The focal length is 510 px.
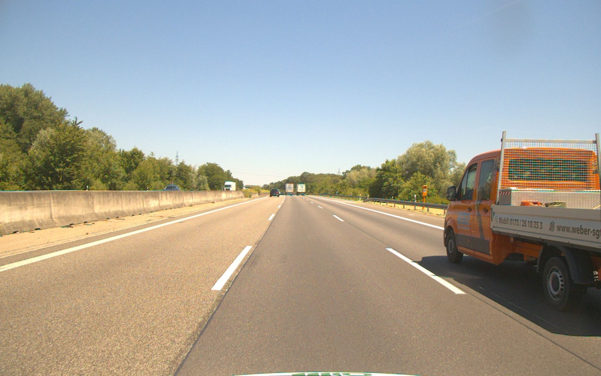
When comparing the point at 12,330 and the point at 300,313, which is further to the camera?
the point at 300,313

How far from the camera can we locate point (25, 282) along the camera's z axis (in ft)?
25.6

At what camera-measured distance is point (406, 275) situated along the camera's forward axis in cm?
909

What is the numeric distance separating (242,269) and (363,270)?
2.28 metres

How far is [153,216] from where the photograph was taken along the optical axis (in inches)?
977

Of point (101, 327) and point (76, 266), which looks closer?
point (101, 327)

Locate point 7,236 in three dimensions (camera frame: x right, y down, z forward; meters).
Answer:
(-8.18, 1.35, 13.88)

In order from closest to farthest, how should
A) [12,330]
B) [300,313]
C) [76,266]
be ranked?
[12,330] → [300,313] → [76,266]

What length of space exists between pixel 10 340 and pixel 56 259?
18.7ft

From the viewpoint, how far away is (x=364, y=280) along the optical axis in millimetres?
8548

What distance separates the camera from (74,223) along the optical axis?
61.1ft

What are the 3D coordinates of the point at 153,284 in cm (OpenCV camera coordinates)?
(-239, 148, 792)

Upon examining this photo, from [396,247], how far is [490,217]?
185 inches

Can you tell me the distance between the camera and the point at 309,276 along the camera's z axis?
29.1 ft

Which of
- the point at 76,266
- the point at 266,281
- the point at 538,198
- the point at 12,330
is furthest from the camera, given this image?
the point at 76,266

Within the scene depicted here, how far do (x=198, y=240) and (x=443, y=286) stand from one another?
8.32 meters

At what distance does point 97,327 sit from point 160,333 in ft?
2.49

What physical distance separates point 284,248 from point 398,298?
587cm

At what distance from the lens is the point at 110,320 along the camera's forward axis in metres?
5.80

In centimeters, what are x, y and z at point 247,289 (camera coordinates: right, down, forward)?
(-87, 149, 757)

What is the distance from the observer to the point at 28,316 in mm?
5796

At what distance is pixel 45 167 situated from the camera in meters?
64.2

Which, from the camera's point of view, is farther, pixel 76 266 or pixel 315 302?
pixel 76 266
